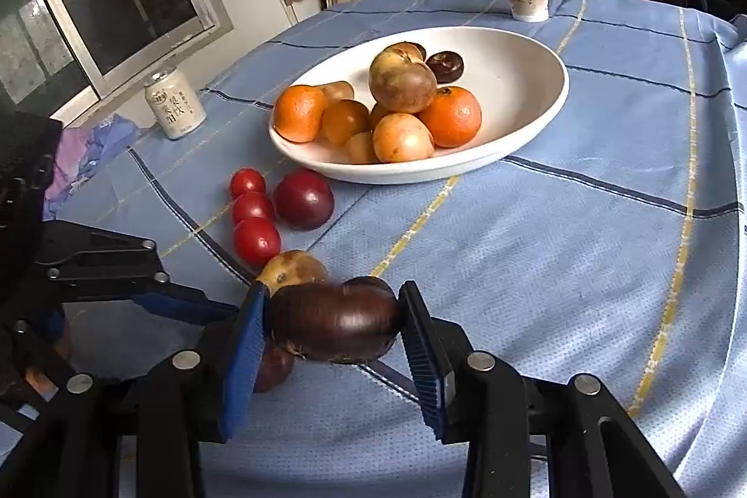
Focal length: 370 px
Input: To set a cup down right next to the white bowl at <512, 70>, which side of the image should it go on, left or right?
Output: right
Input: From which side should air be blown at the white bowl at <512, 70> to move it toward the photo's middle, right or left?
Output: right
